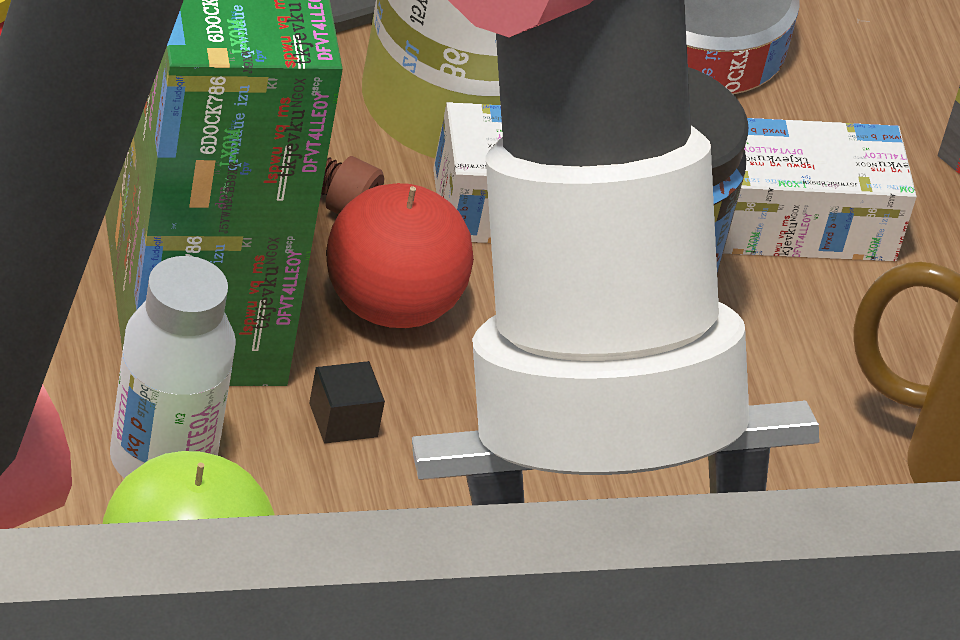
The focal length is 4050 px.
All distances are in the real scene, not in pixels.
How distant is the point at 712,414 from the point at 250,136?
50.7 centimetres

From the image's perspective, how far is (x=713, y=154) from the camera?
5.247 ft

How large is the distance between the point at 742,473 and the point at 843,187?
2.111ft

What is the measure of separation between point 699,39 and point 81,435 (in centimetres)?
35.2

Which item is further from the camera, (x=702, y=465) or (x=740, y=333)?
(x=702, y=465)

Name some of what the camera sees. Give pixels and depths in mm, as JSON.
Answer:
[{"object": "mug", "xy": [944, 385], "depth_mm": 1610}, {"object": "bottle", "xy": [174, 366], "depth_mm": 1532}]

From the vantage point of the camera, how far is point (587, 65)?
1.026m

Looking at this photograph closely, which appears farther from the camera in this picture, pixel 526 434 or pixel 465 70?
pixel 465 70

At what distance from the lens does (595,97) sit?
3.373ft

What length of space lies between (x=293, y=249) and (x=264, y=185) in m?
0.038

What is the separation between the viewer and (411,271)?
1.626 m

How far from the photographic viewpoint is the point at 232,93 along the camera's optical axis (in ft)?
4.959

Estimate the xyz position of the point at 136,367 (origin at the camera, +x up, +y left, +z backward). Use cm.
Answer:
(-1.8, 13.1, -154.0)

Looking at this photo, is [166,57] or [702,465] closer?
[166,57]

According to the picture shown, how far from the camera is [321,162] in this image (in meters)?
1.544

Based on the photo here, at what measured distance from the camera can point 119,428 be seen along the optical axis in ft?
5.151

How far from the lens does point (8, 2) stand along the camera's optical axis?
1576 millimetres

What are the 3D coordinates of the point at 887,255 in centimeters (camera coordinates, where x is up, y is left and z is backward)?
(2.8, -17.5, -173.6)
